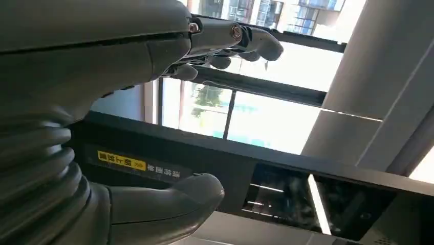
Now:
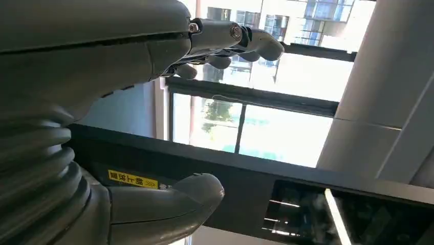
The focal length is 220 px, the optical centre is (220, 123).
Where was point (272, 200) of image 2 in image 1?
[251, 183]
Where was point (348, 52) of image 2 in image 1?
[339, 43]
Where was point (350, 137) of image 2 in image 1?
[335, 126]
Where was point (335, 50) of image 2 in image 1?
[327, 40]
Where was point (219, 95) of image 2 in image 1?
[209, 81]
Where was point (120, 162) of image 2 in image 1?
[110, 144]
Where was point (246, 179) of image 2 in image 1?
[230, 163]
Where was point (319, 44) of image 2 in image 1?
[311, 32]
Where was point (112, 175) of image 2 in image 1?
[102, 156]
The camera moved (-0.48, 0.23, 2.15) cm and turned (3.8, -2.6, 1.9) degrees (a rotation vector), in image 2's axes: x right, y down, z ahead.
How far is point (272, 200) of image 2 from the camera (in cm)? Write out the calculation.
Match in image 1: (251, 183)
Lens distortion: small
Corrected for the turn = (251, 183) rotated by (-3.8, 2.6, -1.9) degrees = (264, 198)
Disparity in x = 264 − 272 = -8 px, too small to triangulate
Depth by eye ≈ 35.5 cm
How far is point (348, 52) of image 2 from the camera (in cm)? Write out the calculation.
Match in image 1: (339, 43)
Lens distortion: small
Corrected for the turn = (339, 43) rotated by (-3.8, 2.6, -1.9) degrees = (347, 53)
Disparity in x = 347 − 348 = -1 px, too small to triangulate
Depth by eye ≈ 195.3 cm
